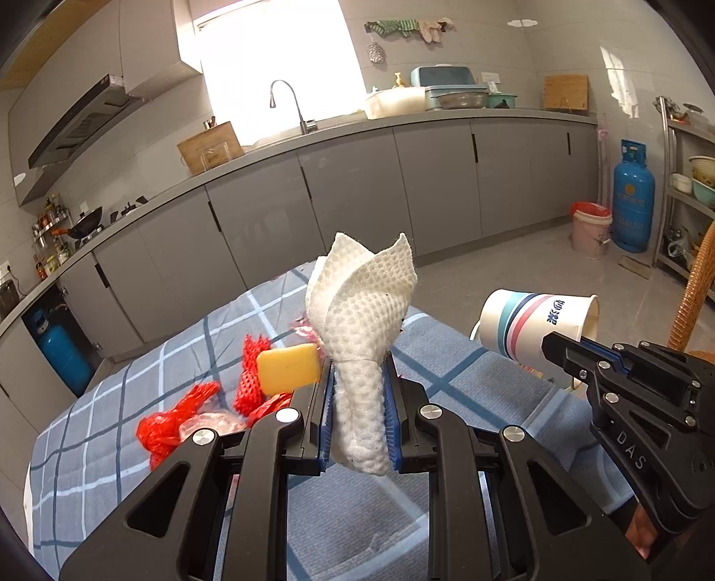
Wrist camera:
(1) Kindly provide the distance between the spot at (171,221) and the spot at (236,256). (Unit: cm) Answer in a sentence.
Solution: They're about 36.8 cm apart.
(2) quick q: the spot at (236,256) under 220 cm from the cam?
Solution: yes
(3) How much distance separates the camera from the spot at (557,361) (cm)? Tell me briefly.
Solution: Somewhere near 12.7 cm.
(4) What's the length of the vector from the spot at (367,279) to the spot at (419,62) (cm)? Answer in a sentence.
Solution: That's roughly 195.7 cm.
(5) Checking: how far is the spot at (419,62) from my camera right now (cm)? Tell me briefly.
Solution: Looks like 129.9 cm.
